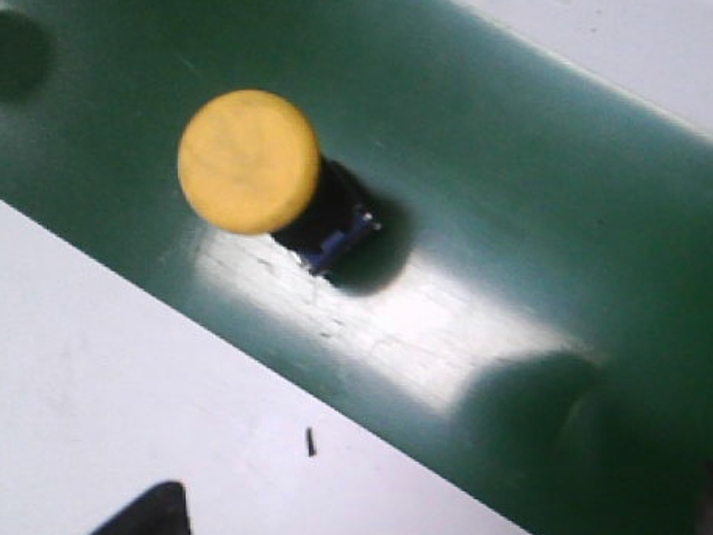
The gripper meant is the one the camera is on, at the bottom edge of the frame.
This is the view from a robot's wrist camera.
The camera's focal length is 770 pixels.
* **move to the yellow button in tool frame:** Left by 48 mm, up by 45 mm, forward by 82 mm
